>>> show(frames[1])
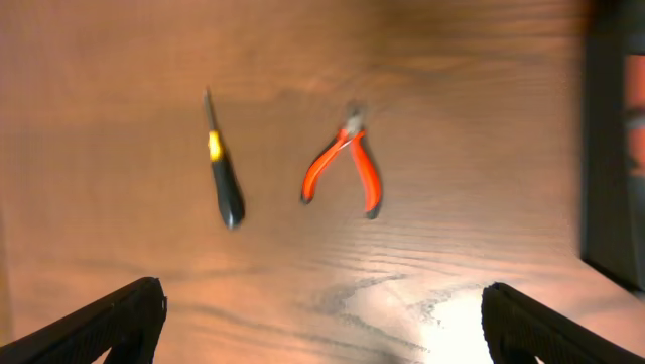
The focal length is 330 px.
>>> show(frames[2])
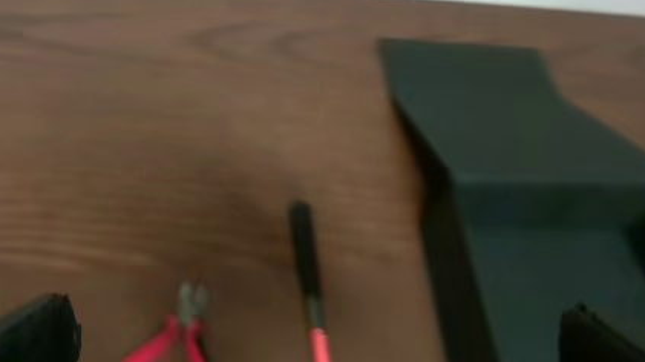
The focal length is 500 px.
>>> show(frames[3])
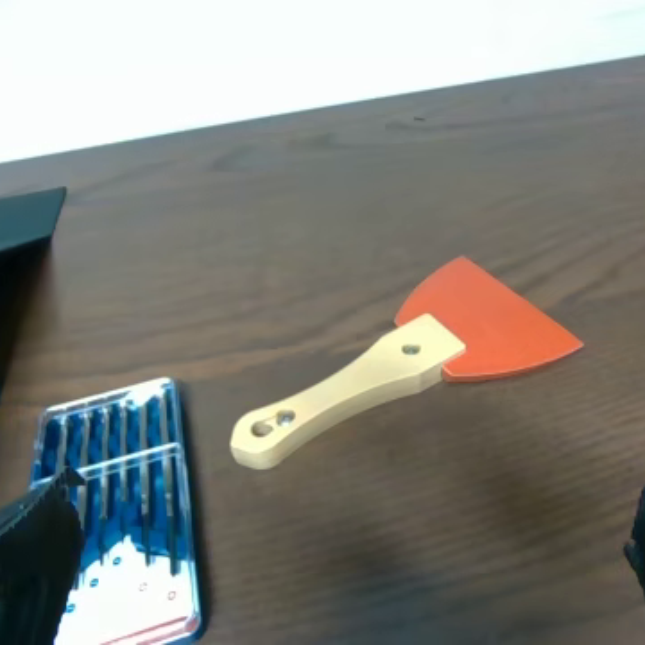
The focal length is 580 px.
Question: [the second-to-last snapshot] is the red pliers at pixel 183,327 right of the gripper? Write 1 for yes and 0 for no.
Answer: 0

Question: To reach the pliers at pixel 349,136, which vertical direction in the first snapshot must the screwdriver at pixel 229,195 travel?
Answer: up

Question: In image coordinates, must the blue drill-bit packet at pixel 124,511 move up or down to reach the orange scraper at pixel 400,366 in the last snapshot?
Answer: up

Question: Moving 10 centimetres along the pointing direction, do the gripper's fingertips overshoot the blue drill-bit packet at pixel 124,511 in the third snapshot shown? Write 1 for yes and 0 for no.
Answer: 0

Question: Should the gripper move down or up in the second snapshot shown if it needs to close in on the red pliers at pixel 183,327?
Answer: down

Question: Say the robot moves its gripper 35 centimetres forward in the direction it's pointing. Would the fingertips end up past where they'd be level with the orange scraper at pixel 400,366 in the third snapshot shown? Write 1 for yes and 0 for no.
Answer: 1

